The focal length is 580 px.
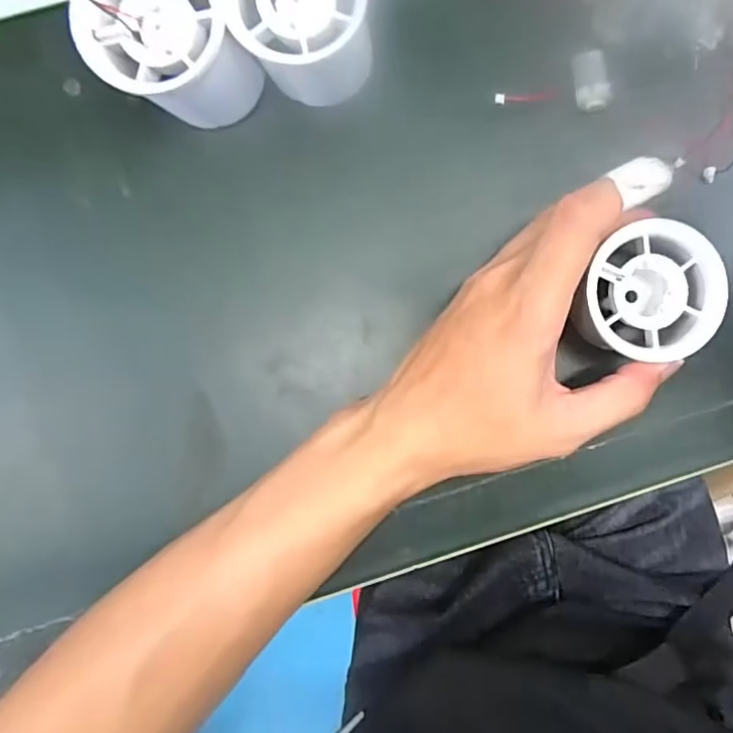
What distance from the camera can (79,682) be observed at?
0.257m

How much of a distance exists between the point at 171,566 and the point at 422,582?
0.810 feet

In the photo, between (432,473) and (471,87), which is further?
(471,87)

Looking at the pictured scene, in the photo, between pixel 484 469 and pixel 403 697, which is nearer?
pixel 484 469

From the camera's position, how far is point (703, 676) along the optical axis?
1.154 feet

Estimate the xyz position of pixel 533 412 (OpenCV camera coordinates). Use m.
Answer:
(0.065, 0.017, 0.214)

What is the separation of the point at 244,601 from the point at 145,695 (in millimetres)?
50

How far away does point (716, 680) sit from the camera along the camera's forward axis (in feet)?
1.163

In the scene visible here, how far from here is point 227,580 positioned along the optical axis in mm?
242

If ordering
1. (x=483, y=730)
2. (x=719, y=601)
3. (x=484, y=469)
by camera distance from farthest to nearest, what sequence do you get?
(x=719, y=601) → (x=483, y=730) → (x=484, y=469)

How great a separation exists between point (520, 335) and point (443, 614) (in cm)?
28.4

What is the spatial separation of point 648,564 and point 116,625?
13.07 inches

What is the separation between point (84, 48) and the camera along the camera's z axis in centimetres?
23.9

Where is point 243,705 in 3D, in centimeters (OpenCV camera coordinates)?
(-21.3, 63.5, 118.2)

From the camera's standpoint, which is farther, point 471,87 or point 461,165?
point 461,165

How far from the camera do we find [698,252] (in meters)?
0.214

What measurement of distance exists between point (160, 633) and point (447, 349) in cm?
15.4

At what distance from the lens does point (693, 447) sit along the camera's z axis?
0.885 feet

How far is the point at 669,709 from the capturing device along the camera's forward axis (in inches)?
12.95

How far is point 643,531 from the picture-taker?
0.397m

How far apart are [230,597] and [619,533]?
0.946 feet

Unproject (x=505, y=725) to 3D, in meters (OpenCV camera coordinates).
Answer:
(0.085, 0.210, 0.339)

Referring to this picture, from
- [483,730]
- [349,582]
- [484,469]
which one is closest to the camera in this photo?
[484,469]
